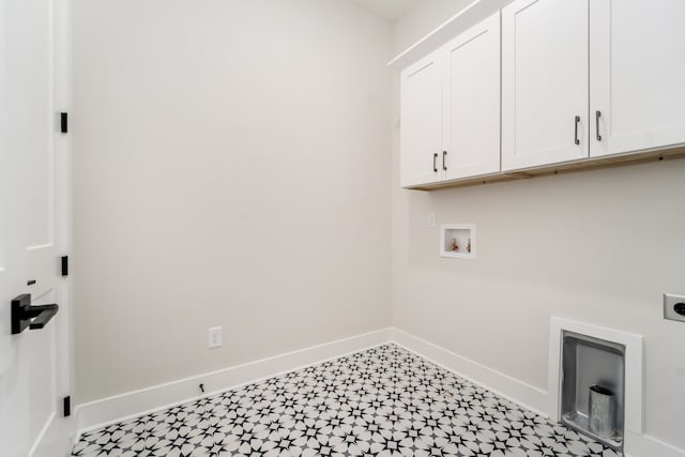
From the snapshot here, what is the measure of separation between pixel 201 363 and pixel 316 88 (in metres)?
2.19

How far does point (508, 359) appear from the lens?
77.2 inches

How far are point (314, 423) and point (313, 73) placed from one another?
2447 mm

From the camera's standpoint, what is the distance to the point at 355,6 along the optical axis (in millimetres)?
2664

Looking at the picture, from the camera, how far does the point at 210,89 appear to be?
6.53 ft

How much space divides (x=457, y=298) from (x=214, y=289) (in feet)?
5.75

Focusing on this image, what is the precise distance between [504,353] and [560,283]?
603 mm

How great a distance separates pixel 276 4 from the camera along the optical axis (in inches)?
88.4

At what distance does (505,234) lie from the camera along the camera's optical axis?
199cm

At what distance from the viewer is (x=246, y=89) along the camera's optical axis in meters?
2.13

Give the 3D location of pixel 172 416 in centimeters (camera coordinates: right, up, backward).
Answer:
(-98, -109, -175)

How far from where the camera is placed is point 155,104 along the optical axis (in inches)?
71.9

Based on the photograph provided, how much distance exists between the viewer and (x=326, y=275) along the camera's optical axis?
252 centimetres

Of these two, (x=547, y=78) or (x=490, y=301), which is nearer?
(x=547, y=78)

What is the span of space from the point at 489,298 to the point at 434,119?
130 centimetres

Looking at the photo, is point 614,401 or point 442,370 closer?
point 614,401

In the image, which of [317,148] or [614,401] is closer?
[614,401]

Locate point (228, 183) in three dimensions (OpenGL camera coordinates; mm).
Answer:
(-777, 306, -2061)

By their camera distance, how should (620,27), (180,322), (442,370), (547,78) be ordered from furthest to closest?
(442,370), (180,322), (547,78), (620,27)

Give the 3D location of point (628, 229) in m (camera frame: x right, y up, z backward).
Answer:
(1.39, -0.01, -1.47)

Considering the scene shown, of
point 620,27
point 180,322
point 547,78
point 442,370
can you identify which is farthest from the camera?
point 442,370

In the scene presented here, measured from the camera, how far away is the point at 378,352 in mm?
2633

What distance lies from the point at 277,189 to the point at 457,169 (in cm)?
127
